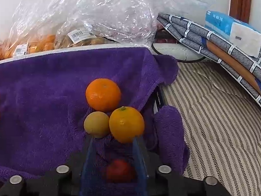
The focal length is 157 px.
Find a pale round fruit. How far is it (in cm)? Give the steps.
Position in the image: (96, 125)
Edge pixels: (96, 111), (97, 137)
Size in the image = √((97 - 96)² + (137 - 111)²) = 26 px
True size ≈ 2.5 cm
Depth = focal length × true size / size in the image = 157 × 2.5 / 26 = 15.1 cm
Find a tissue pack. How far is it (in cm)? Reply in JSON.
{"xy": [232, 30], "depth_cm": 20.5}
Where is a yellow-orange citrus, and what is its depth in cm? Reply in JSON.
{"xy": [126, 124], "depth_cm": 13.1}
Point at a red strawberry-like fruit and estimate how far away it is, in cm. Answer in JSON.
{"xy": [119, 171], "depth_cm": 11.2}
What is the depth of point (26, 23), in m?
0.33
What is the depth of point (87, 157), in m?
0.09
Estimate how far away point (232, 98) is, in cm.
18.5
